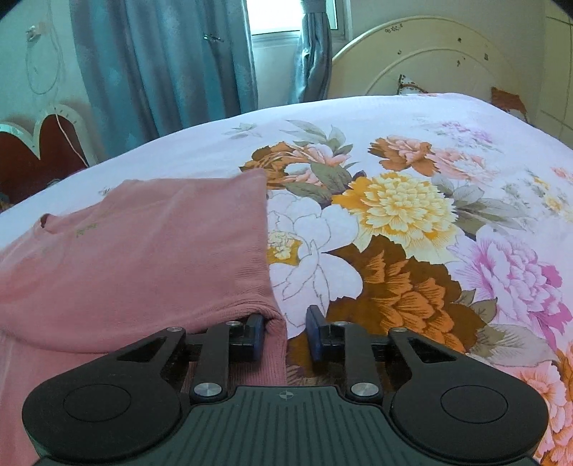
### What's the range from the camera to the spot at pixel <297, 123>? Report lengths in centimeters. Number only.
38.9

### the depth at the spot at pixel <173, 175>? Report lengths in centimeters. Number only.
31.6

### Can you tell how far the spot at pixel <299, 370> is from the camera? Report lengths in centimeters. Number only.
13.0

### Find the distance between the spot at pixel <149, 125> and the camera. Report lengths in centimeters. Number only.
109.1

### i need the depth for the spot at pixel <347, 290>
Report lengths in centimeters. Number only.
16.9

### Out of the spot at pixel <215, 43> and the spot at pixel <278, 341>, which one is the farther away?
spot at pixel <215, 43>

### Work out how far the spot at pixel <347, 290> is from the spot at pixel <215, 43>. Report lengths in centimeters. Number only.
121.1

### If I drew a straight line from the spot at pixel <149, 125> to the spot at pixel <299, 370>, how long would it be? Report lengths in centimeters. Number only.
135.6

